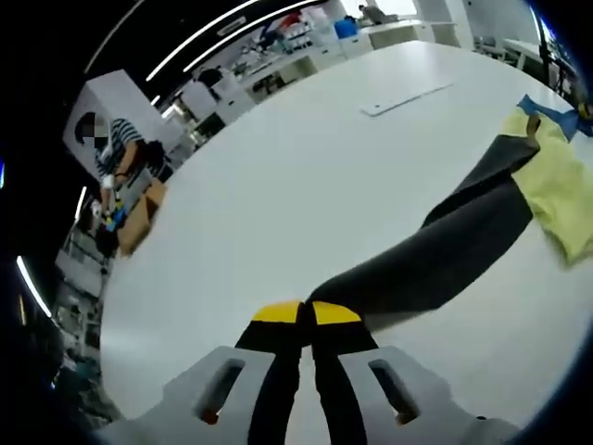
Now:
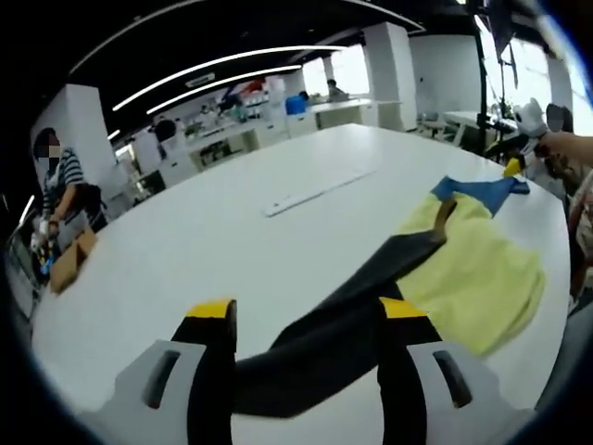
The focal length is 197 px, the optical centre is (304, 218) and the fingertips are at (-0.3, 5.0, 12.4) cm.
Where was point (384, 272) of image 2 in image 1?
[502, 163]
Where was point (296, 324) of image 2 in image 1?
[439, 208]
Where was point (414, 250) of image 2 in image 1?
[519, 150]
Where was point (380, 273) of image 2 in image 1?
[498, 164]
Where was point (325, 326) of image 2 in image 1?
[467, 204]
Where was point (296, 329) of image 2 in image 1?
[438, 214]
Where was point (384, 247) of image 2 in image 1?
[494, 144]
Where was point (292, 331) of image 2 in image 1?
[435, 214]
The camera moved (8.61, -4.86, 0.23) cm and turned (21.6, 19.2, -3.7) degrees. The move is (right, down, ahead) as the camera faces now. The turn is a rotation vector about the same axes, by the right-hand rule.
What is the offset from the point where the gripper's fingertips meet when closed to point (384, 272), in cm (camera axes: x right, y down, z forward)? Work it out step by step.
Match in image 1: (502, 163)
Lens distortion: too large to triangulate
Estimated depth ≈ 21.6 cm
Right of the camera ≈ 9.6 cm
Down from the camera ≈ 6.4 cm
Offset = (right, down, depth) - fingertips = (9.6, 6.4, 21.6) - (-0.3, 5.0, 12.4) = (9.9, 1.4, 9.2) cm
Would closing now pinch that exact spot? no
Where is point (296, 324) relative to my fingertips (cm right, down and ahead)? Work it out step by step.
Match in image 1: (439, 208)
Lens distortion: too large to triangulate
Estimated depth ≈ 18.8 cm
Right of the camera ≈ -0.8 cm
Down from the camera ≈ 11.3 cm
Offset = (right, down, depth) - fingertips = (-0.8, 11.3, 18.8) - (-0.3, 5.0, 12.4) = (-0.5, 6.3, 6.4) cm
Would closing now pinch that exact spot? no
